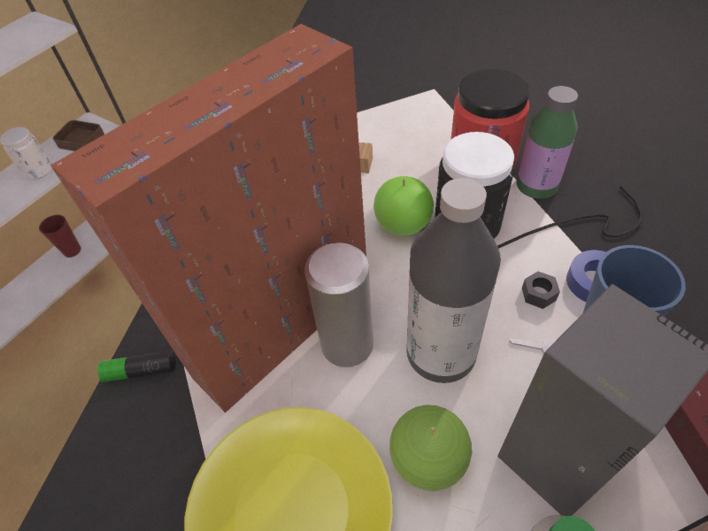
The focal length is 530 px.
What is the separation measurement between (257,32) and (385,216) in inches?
74.32

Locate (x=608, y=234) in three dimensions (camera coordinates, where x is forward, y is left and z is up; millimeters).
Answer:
(606, -289, 35)

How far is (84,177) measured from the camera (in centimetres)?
30.0

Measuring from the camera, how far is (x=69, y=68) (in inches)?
82.90

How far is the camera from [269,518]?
442 millimetres

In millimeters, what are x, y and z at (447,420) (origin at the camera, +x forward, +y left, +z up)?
(427, -75, -124)

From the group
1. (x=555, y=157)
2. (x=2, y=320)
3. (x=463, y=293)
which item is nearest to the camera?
(x=463, y=293)

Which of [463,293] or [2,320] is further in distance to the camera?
[2,320]

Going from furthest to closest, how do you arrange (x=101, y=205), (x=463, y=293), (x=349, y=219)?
(x=349, y=219)
(x=463, y=293)
(x=101, y=205)

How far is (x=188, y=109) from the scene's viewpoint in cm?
33.4

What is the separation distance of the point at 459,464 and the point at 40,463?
1074 millimetres

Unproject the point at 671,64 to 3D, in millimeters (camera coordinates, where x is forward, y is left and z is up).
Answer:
(811, -482, 306)

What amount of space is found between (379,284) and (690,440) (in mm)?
315

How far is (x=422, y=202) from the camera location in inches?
23.05

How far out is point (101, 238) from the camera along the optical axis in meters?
0.351

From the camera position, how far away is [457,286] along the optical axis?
0.389m

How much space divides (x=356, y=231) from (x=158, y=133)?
226mm

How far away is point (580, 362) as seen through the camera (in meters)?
0.311

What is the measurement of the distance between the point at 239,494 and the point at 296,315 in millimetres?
163

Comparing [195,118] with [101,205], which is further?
[195,118]

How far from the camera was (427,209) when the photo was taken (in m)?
0.592

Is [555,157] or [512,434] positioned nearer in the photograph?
[512,434]

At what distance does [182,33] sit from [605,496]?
231.8cm
